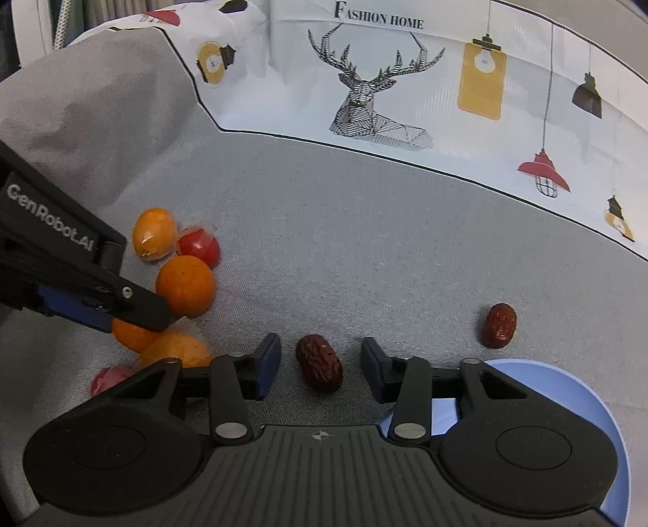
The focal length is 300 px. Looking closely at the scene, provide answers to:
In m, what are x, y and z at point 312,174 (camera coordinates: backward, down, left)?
(-0.277, -0.093, 0.009)

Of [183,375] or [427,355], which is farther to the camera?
[427,355]

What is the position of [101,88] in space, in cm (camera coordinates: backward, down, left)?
(-18.7, -17.2, 20.7)

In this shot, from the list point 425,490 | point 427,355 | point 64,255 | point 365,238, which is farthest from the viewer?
point 365,238

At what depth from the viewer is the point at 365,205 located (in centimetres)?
24.9

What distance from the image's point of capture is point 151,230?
19.0 centimetres

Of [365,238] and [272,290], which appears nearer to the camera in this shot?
[272,290]

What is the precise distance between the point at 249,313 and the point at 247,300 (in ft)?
0.034

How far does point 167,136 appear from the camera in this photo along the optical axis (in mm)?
285

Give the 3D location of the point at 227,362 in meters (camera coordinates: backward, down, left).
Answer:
(-0.091, 0.029, 0.031)

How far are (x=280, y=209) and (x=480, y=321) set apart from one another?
17.5cm

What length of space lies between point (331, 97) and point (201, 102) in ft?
0.557

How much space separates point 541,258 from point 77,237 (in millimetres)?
307

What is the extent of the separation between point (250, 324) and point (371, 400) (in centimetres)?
8.4

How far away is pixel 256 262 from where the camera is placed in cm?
20.8

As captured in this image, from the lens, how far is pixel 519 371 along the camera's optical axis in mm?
132

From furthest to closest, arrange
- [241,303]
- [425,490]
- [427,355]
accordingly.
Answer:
[241,303] > [427,355] > [425,490]

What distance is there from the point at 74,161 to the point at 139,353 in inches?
7.73

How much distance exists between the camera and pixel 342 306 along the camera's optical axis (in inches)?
7.37

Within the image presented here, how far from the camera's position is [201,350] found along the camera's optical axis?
145mm

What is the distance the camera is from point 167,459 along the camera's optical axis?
0.045 m

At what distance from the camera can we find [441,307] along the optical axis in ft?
0.614
